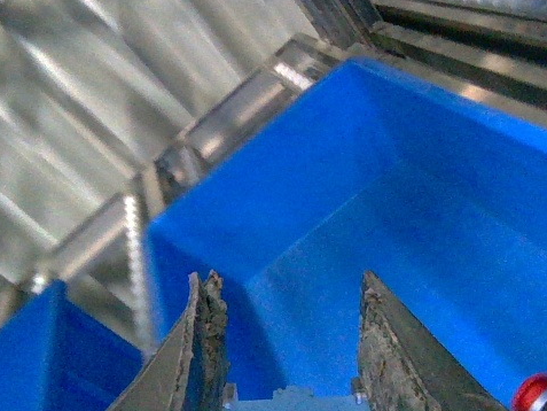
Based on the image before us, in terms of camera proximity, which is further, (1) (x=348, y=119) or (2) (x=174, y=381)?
(1) (x=348, y=119)

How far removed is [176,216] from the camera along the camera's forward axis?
1.930ft

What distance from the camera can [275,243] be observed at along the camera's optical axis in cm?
63.9

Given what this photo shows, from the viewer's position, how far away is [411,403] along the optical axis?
7.5cm

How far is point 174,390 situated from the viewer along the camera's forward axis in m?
0.069

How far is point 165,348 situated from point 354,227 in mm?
539

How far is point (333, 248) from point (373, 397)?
0.518 m

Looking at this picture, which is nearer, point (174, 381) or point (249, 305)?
point (174, 381)

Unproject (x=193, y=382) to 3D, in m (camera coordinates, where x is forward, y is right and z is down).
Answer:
(0.073, -0.013, 0.028)

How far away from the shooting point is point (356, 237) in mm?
591

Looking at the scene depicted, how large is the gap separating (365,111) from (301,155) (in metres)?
0.099

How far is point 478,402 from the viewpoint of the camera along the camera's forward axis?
0.221 ft

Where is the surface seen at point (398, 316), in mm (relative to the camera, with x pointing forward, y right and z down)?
(84, 22, 20)

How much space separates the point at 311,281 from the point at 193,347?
51.9 centimetres

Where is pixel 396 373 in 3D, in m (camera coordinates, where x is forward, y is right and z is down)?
(0.078, 0.021, 0.028)

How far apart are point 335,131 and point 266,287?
0.753 ft

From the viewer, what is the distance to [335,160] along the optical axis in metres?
0.605

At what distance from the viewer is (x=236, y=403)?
3.42 inches

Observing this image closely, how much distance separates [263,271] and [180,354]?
1.913ft

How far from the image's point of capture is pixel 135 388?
2.72 inches
